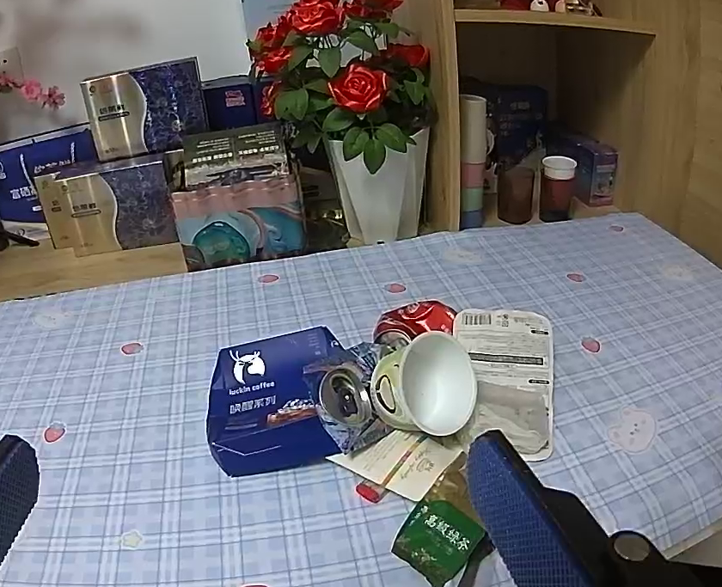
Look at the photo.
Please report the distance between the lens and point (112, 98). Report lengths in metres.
0.806 m
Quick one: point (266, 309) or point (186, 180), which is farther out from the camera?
Point (186, 180)
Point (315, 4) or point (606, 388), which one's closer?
Point (606, 388)
